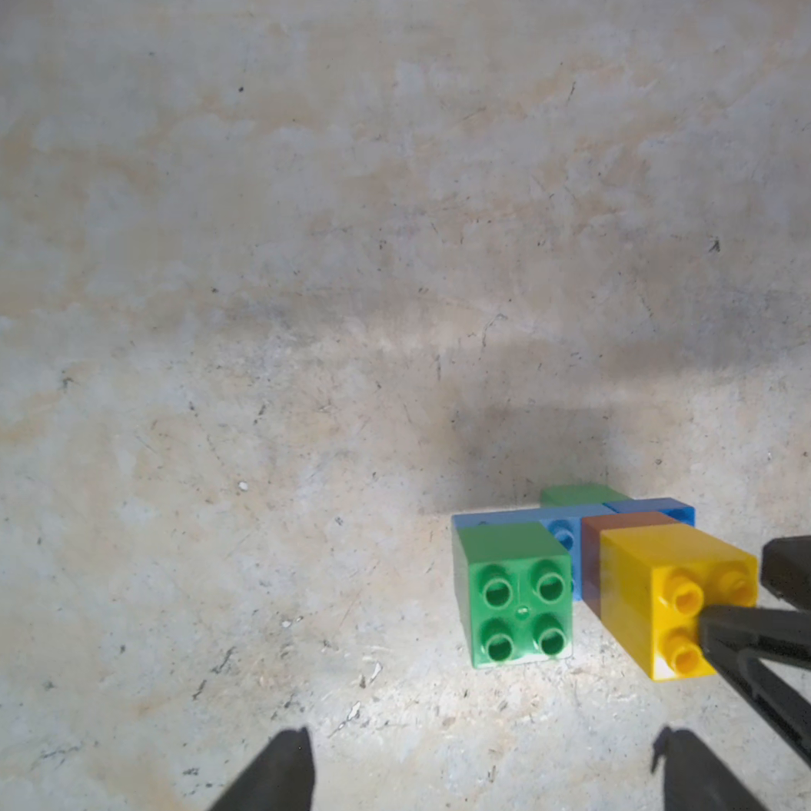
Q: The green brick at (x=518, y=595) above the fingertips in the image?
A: Yes.
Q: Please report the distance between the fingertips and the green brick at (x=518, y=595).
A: Straight-line range from the fingertips to the green brick at (x=518, y=595): 6.1 centimeters.
